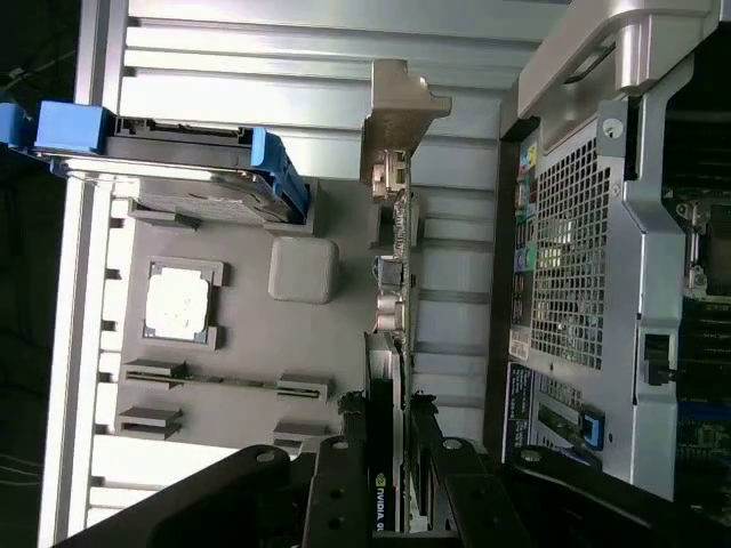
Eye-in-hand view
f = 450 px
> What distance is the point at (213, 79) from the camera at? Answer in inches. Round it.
Depth: 14 inches.
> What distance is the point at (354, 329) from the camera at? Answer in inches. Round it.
Depth: 13 inches.
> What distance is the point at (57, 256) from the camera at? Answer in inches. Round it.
Depth: 47 inches.
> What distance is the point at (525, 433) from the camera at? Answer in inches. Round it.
Depth: 13 inches.
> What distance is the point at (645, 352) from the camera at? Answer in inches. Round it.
Depth: 7 inches.
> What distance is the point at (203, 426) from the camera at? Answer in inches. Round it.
Depth: 13 inches.
